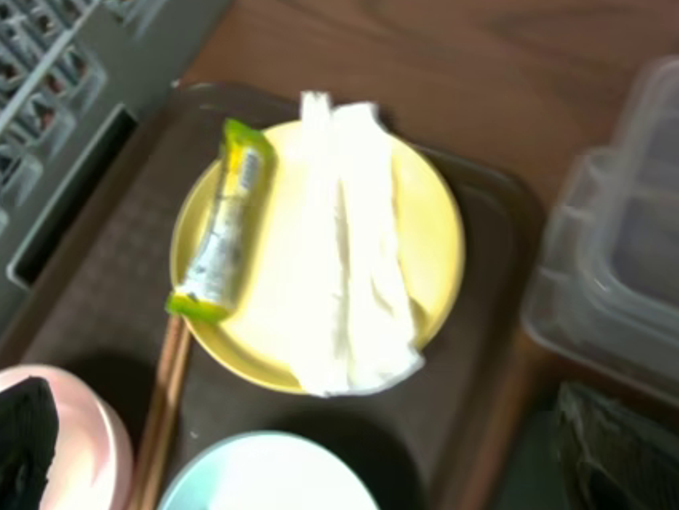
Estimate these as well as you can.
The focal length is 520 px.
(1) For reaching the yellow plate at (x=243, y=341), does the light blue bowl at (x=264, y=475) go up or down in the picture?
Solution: Up.
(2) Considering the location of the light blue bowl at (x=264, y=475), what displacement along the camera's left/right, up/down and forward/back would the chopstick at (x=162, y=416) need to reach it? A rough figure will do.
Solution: Right 7 centimetres, then down 2 centimetres, then back 4 centimetres.
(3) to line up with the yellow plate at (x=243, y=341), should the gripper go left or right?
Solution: Left.
